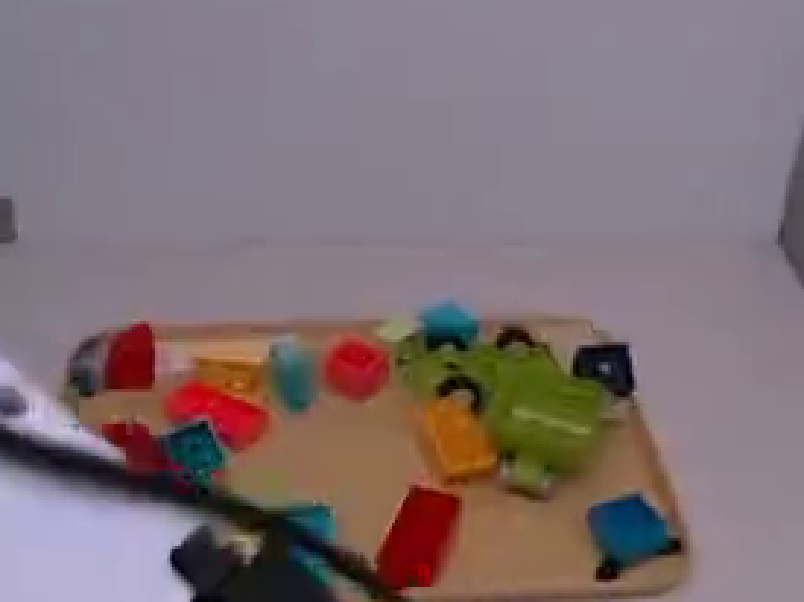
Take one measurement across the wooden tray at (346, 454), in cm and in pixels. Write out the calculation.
Real size ≈ 27.7 cm
Edges: (226, 476), (680, 515)
Size in pixels = √((680 − 226)² + (515 − 476)²) = 456 px
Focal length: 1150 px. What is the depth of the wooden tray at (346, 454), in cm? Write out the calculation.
Depth = focal length × real size ÷ size in pixels = 1150 × 27.7 ÷ 456 = 69.9 cm
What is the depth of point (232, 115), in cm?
86.1
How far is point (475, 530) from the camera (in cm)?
67.9
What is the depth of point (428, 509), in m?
0.657
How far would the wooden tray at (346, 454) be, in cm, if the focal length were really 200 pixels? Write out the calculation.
Depth = focal length × real size ÷ size in pixels = 200 × 27.7 ÷ 456 = 12.1 cm
